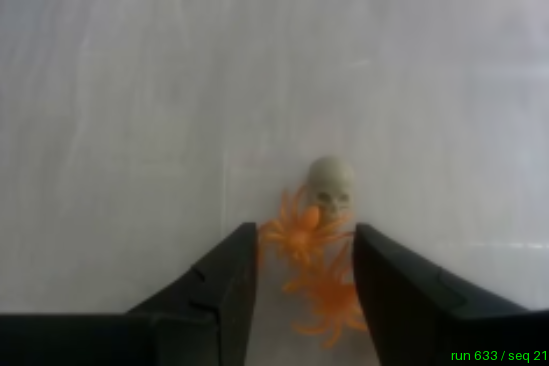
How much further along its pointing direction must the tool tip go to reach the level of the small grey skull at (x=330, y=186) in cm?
Around 1.3 centimetres to go.
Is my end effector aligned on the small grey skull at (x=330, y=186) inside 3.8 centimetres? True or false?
True
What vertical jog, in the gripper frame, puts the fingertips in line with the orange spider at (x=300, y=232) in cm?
Just 0.2 centimetres up.
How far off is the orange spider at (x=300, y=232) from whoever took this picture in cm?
Approximately 11.2 centimetres.
